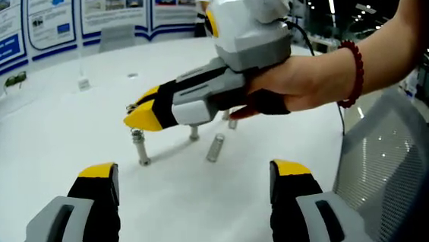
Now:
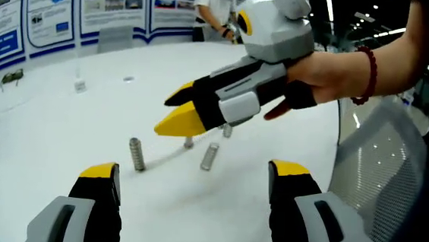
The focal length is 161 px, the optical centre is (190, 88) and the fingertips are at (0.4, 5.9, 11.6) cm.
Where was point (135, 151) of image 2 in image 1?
[139, 144]
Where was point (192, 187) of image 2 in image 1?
[197, 179]
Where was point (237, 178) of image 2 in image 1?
[242, 169]
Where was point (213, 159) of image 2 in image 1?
[219, 151]
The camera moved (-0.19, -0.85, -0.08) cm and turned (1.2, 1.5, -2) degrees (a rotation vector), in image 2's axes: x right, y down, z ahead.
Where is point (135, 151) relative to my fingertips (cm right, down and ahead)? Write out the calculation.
Same point in image 1: (139, 144)
Lens distortion: small
Without the rotation = (139, 144) rotated by (-1.2, -1.5, 2) degrees = (132, 146)
Shift in y = 146 - 151 = -5 px, too small to triangulate
Estimated depth ~ 18.5 cm
Right of the camera ~ -7.0 cm
Down from the camera ~ 7.9 cm
Offset = (right, down, depth) - fingertips = (-7.0, 7.9, 18.5) - (0.4, 5.9, 11.6) = (-7.4, 2.0, 6.9) cm
Between the fingers? no
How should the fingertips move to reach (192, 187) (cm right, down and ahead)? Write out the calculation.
Same point in image 1: (197, 179)
Lens distortion: too large to triangulate
Estimated depth ~ 18.5 cm
Right of the camera ~ 0.2 cm
Down from the camera ~ 13.1 cm
Offset = (right, down, depth) - fingertips = (0.2, 13.1, 18.5) - (0.4, 5.9, 11.6) = (-0.2, 7.2, 6.9) cm
Between the fingers? no
